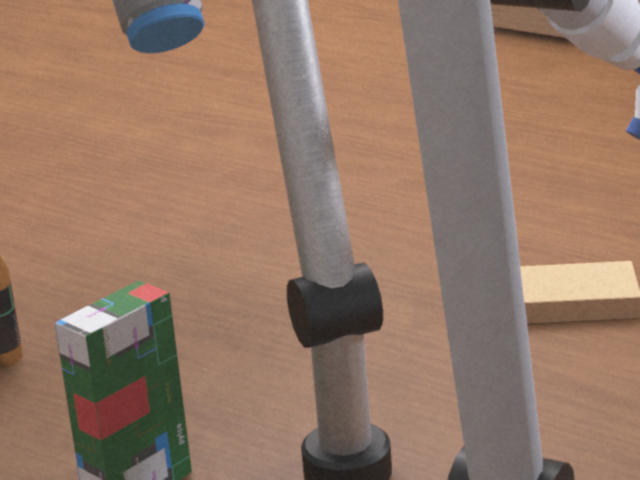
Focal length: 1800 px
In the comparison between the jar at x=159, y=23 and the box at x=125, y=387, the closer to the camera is the box.
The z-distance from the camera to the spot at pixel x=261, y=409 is 5 feet.
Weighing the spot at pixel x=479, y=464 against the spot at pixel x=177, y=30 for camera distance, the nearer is the spot at pixel x=479, y=464.
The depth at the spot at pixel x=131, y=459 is 5 feet.
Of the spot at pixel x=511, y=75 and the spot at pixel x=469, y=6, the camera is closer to the spot at pixel x=469, y=6.
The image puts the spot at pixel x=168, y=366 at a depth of 5 feet.
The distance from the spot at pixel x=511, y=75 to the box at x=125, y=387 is 3 feet.
